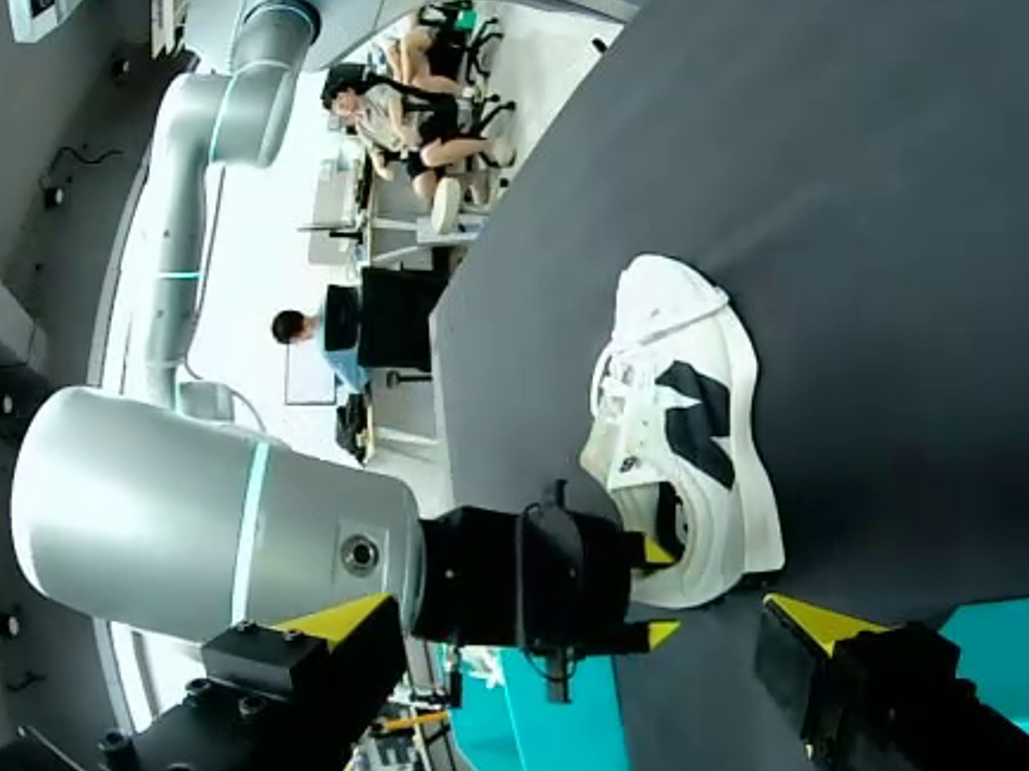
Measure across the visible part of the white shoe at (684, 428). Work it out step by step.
Actual span ≈ 12.4 cm
Endpoints: (588, 442), (750, 419)
Apparent span = √((750 - 588)² + (442 - 419)²) = 164 px
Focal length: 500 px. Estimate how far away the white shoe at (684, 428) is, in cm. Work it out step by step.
Depth = focal length × actual span / apparent span = 500 × 12.4 / 164 = 37.8 cm
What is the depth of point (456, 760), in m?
2.84
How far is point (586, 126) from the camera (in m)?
0.57
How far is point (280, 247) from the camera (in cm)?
310.4
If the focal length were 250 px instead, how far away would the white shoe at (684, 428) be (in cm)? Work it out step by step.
Depth = focal length × actual span / apparent span = 250 × 12.4 / 164 = 18.9 cm
